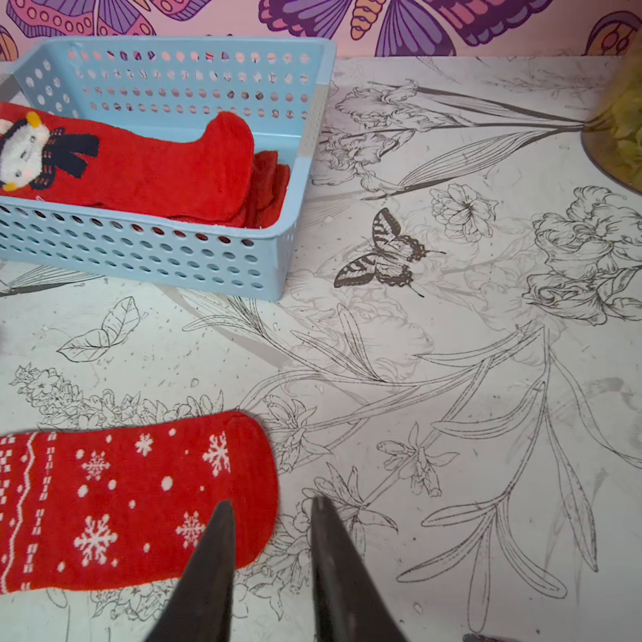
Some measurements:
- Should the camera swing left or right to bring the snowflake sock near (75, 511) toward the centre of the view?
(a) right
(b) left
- b
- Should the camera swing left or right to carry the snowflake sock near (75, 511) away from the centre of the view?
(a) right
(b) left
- a
